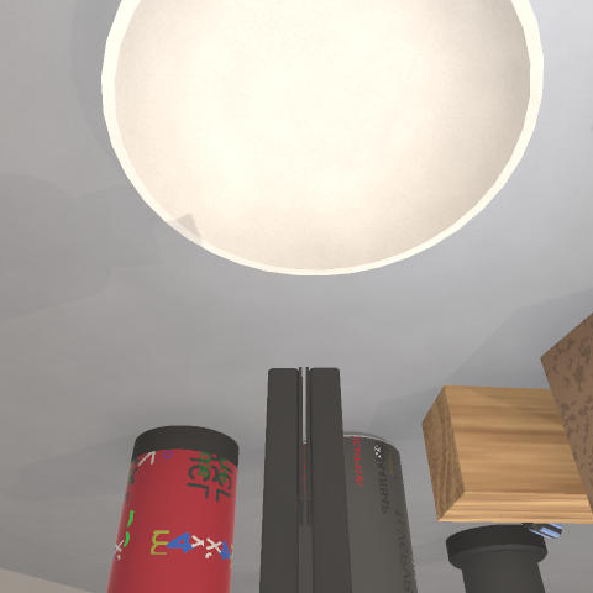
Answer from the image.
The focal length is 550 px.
The z-distance from the camera to the bowl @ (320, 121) is 16 cm.
Relative to my fingers, the block @ (502, 457) is on my right.
The side of the gripper that the point at (447, 50) is on is the right.
The TCP must translate sideways to align with the can, by 4 cm to the right.
The remaining forward travel before the fingers are even with the block @ (502, 457) is 5 cm.
The Euclidean distance from the gripper fingertips to the point at (416, 425) is 23 cm.
